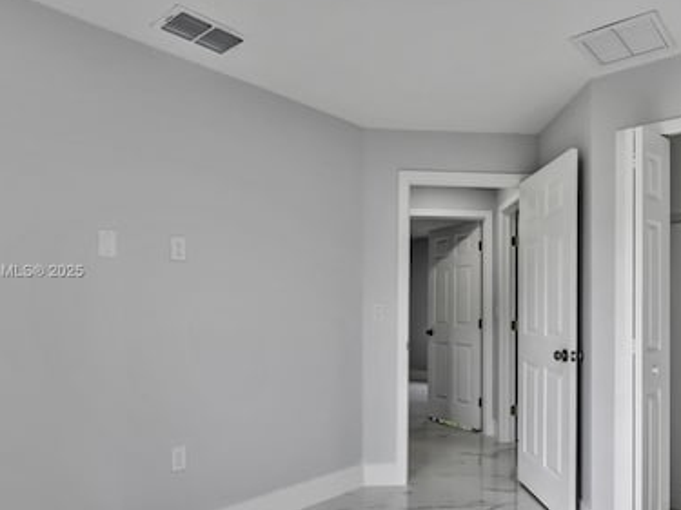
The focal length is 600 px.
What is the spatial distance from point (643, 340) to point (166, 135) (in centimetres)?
254

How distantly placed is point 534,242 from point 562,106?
87cm

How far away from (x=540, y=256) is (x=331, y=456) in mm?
1862

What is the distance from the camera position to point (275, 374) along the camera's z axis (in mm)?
3611

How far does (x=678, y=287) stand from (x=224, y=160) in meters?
2.77

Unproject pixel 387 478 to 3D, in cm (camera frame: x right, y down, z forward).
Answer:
(33, 154, 408)

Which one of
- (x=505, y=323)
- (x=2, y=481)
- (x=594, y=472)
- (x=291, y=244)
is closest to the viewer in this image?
(x=2, y=481)

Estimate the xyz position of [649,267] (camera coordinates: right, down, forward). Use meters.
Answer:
(1.48, 0.06, 2.69)

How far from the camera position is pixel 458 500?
3.73 metres

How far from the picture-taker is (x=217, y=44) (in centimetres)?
303

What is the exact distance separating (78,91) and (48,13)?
0.32 m

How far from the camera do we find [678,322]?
3382mm

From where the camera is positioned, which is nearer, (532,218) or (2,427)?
(2,427)

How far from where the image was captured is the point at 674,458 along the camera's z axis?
11.0 feet

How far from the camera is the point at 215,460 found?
3.30 m

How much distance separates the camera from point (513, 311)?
17.5 feet

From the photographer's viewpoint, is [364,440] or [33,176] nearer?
[33,176]

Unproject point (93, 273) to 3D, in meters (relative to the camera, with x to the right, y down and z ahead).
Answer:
(-1.08, 0.09, 2.89)

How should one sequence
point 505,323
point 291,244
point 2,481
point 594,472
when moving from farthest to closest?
point 505,323 → point 291,244 → point 594,472 → point 2,481

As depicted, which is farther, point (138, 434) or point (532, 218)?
point (532, 218)

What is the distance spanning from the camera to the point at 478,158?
13.7 ft

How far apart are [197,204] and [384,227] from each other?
1393 mm

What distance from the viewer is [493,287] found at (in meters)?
5.55
